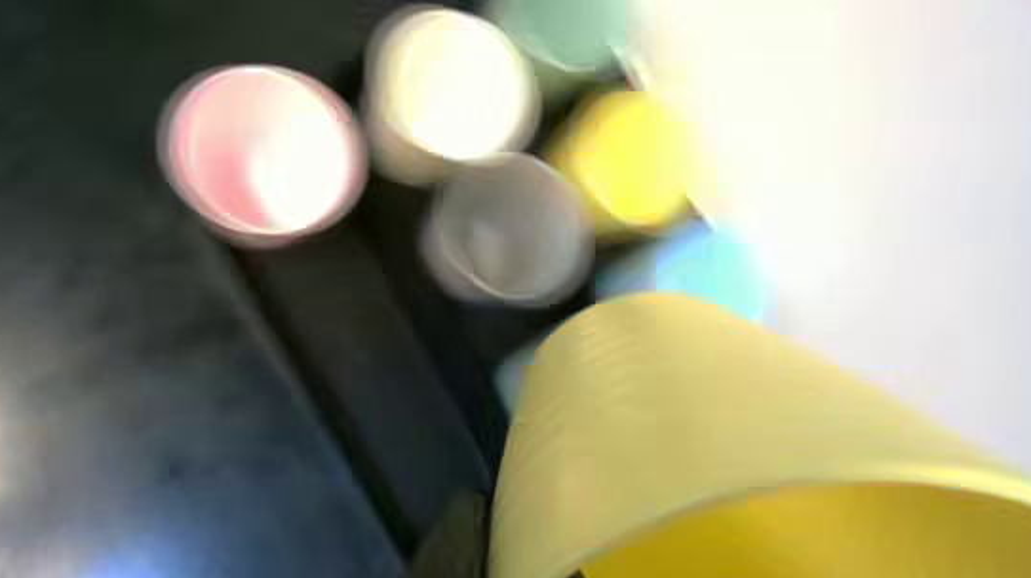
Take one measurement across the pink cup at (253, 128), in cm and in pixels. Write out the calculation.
True size ≈ 7.8 cm
Edges: (233, 67), (292, 242)
Apparent size = √((292 - 233)² + (242 - 67)²) = 185 px
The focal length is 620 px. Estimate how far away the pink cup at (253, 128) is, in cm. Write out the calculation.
Distance from the camera = focal length × true size / apparent size = 620 × 7.8 / 185 = 26.1 cm
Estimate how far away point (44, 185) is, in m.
0.308
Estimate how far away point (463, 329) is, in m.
0.352
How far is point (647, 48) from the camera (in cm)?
35.3
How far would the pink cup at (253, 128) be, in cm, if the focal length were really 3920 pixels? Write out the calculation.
Distance from the camera = focal length × true size / apparent size = 3920 × 7.8 / 185 = 165.3 cm
